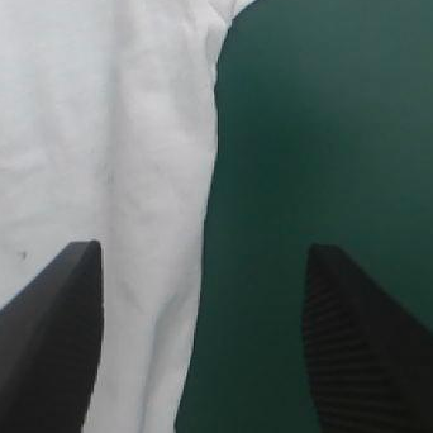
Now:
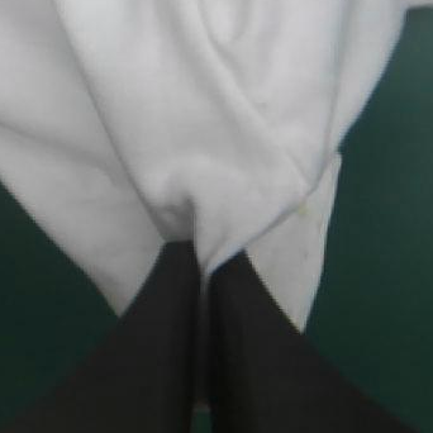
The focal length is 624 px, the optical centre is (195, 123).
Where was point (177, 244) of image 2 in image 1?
on the gripper
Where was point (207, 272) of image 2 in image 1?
on the gripper
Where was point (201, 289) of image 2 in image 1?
on the gripper
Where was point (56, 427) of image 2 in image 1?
on the gripper
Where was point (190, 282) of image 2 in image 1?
on the gripper
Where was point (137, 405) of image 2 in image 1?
on the gripper
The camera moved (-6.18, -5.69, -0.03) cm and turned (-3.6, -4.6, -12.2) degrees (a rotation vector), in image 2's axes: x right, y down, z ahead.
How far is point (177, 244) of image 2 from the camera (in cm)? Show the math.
In image 1: it moves with the camera, so can't triangulate
Estimated depth: about 11.6 cm
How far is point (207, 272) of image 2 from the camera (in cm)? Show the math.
In image 1: it moves with the camera, so can't triangulate
Estimated depth: about 10.4 cm
